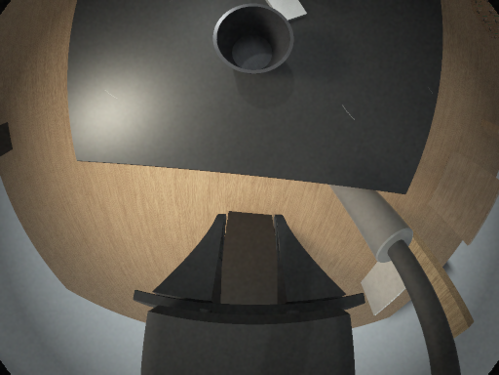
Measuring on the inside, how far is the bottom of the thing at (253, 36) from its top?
58 mm
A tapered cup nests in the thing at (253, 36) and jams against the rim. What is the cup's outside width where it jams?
48 mm
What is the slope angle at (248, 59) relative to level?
0°
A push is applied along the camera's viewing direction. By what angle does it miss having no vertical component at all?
60°
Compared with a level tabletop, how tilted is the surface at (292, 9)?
0°
